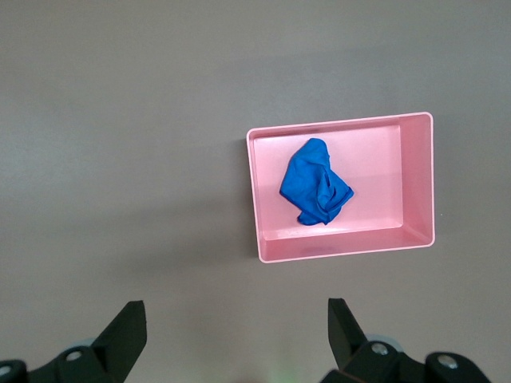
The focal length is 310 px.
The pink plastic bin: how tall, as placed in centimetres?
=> Roughly 8.1 centimeters
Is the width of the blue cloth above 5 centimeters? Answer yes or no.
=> Yes
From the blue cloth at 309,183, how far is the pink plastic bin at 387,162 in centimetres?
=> Roughly 17.0 centimeters
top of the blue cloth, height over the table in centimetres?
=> Roughly 5.5 centimeters
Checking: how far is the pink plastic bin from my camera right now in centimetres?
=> Roughly 62.4 centimeters
